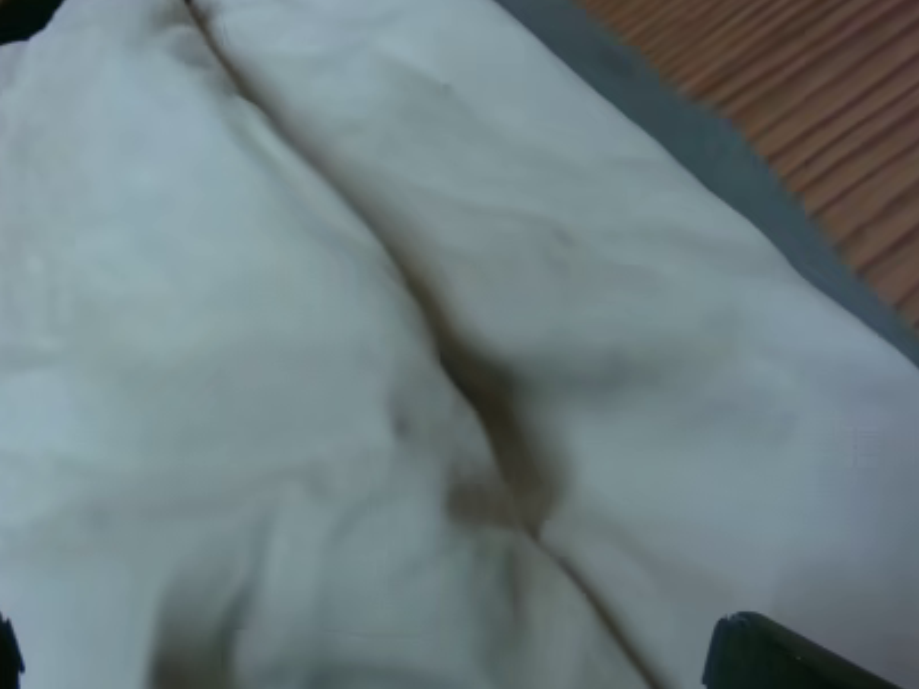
Query: Robot, how far are your fingertips from the pale cloth located at (122,315)? I need it in mm.
Result: 102 millimeters.
